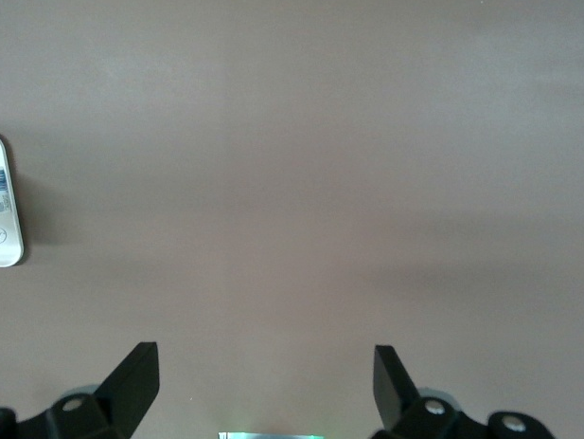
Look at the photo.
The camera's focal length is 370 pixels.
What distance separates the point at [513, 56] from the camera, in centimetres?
51.7 centimetres.
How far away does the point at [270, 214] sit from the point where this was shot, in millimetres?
Maybe 579 millimetres.
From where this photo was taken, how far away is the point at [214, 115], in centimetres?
Close to 54.5 centimetres.
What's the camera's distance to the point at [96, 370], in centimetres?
Roughly 65.5 centimetres.
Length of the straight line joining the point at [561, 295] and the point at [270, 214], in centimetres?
It comes to 50.2 centimetres.
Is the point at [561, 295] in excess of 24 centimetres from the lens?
Yes.
